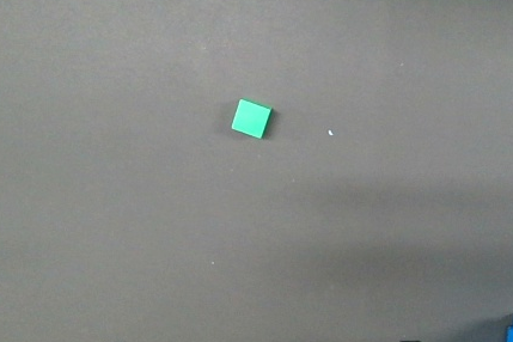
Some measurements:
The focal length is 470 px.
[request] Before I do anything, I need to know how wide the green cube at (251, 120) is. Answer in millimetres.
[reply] ~41 millimetres
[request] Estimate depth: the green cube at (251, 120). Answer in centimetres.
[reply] ~53.4 centimetres
